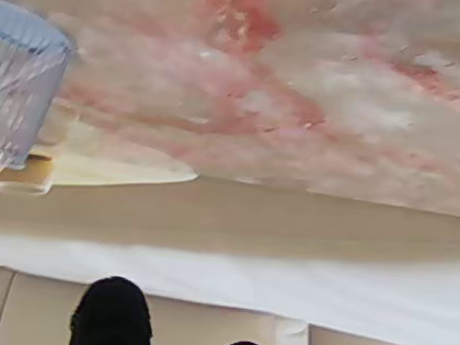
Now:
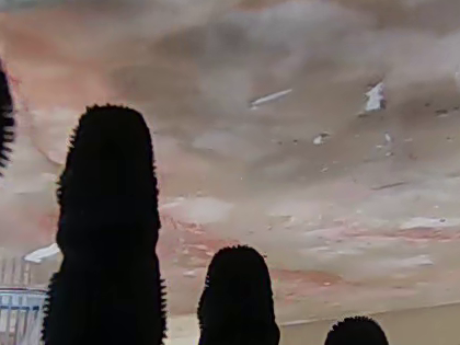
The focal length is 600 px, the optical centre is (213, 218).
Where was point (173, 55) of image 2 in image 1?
out of view
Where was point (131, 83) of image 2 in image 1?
out of view
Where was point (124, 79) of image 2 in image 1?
out of view
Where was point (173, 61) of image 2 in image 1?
out of view
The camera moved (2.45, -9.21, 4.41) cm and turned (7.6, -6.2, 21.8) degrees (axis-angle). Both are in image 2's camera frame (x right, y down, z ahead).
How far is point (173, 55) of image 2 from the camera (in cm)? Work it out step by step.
Same point in image 1: out of view, so can't triangulate
Estimated depth ≈ 14.0 cm
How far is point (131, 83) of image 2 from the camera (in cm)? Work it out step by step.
Same point in image 1: out of view, so can't triangulate
Estimated depth ≈ 15.2 cm
